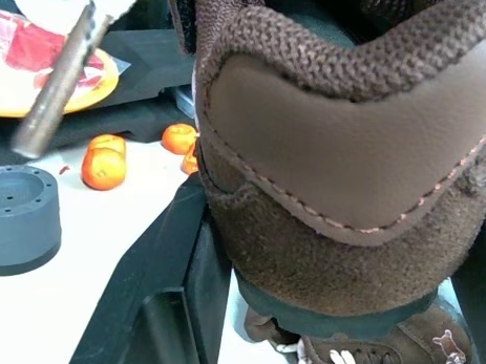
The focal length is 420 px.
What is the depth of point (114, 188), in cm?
42.8
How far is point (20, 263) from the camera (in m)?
0.312
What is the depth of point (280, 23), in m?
0.054
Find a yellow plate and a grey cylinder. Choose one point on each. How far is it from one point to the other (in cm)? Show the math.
Yellow plate: pixel (28, 70), depth ≈ 38.9 cm
Grey cylinder: pixel (13, 216), depth ≈ 29.5 cm
Difference across the image ≈ 13.5 cm
Depth difference = 38.9 − 29.5 = 9.4 cm
Distance = √(difference across the image² + depth difference²) = √(13.5² + 9.4²) = 16.5 cm
